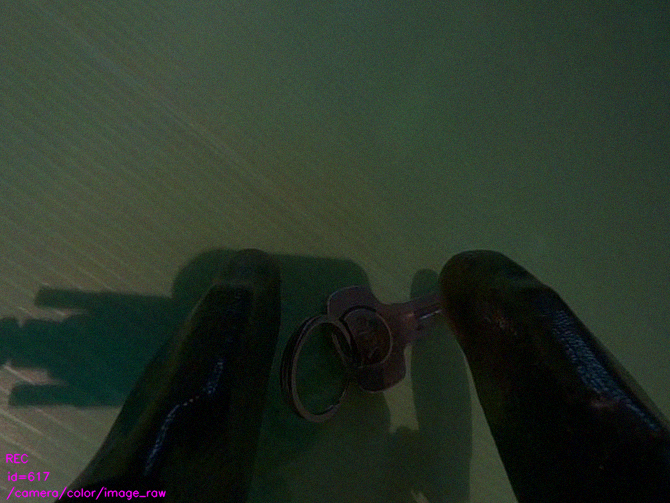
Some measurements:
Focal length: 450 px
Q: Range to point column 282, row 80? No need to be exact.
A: About 12 centimetres
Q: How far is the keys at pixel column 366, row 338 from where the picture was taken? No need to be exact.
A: About 11 centimetres
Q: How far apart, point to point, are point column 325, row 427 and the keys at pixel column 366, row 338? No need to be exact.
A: About 2 centimetres
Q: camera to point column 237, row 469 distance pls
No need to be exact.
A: About 7 centimetres
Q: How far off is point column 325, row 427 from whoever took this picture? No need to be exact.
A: About 10 centimetres
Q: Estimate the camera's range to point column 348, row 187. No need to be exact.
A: About 12 centimetres
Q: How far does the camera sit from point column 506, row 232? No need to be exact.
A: About 15 centimetres
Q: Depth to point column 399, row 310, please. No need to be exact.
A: About 12 centimetres
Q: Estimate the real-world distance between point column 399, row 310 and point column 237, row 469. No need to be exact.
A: About 6 centimetres
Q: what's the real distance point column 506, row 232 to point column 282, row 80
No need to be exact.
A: About 9 centimetres
